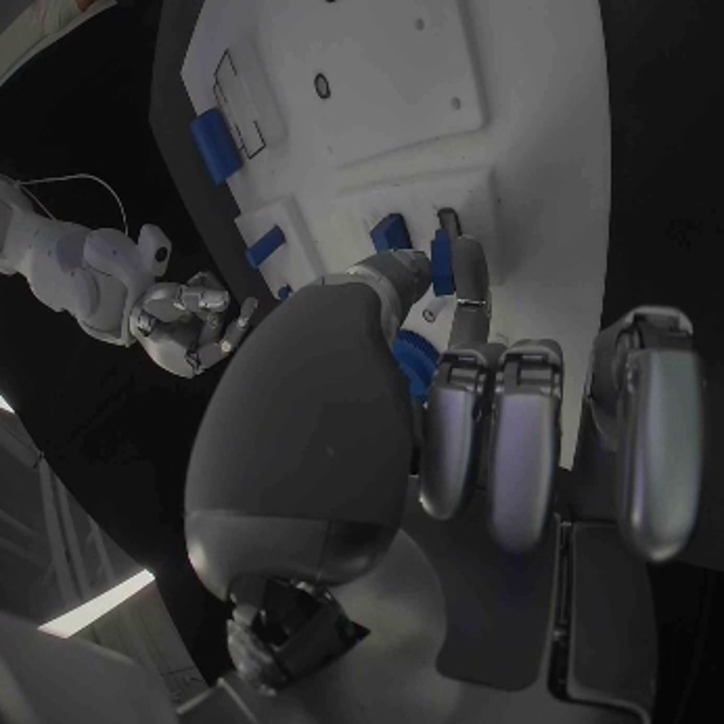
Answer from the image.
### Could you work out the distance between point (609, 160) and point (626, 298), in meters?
0.054 m

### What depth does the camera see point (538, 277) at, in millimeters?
118 mm

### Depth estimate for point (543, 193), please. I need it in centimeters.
9.3 cm

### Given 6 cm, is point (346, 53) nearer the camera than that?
No

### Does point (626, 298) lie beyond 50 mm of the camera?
Yes

